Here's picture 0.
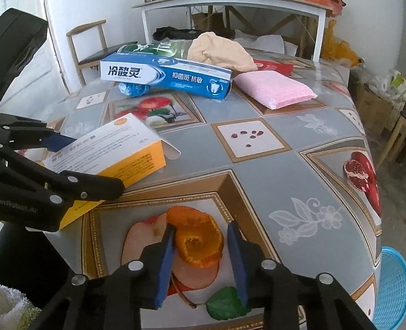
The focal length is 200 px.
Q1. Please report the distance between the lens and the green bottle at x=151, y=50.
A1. From where the picture was taken, the green bottle at x=151, y=50 is about 343 millimetres away.

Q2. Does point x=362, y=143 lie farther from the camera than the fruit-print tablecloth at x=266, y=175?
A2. Yep

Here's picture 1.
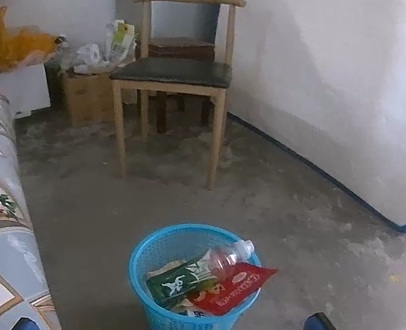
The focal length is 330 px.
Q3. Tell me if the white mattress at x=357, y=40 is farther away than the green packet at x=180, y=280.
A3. Yep

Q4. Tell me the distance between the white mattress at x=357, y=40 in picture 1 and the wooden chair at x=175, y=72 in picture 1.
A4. The direct distance between the white mattress at x=357, y=40 in picture 1 and the wooden chair at x=175, y=72 in picture 1 works out to 752 millimetres.

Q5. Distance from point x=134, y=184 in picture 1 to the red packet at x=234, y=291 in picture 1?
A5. The distance of the red packet at x=234, y=291 in picture 1 from point x=134, y=184 in picture 1 is about 740 millimetres.

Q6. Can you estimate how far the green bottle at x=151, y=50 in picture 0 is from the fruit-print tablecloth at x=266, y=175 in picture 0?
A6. The vector from the fruit-print tablecloth at x=266, y=175 in picture 0 to the green bottle at x=151, y=50 in picture 0 has a length of 346 millimetres.

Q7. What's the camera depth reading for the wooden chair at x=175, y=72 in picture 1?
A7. The distance between the lens and the wooden chair at x=175, y=72 in picture 1 is 1110 millimetres.

